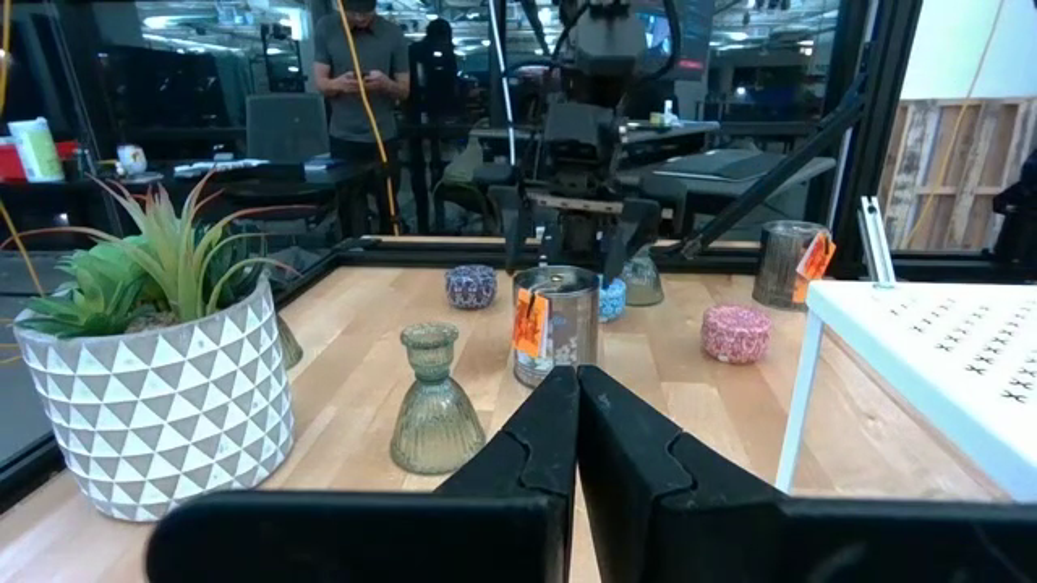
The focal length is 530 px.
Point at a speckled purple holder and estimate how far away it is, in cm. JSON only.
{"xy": [470, 277], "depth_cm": 63.1}
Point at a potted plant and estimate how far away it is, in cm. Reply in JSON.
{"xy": [153, 353], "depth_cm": 28.3}
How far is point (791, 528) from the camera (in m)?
0.035
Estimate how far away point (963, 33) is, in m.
2.920
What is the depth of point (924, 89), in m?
3.038
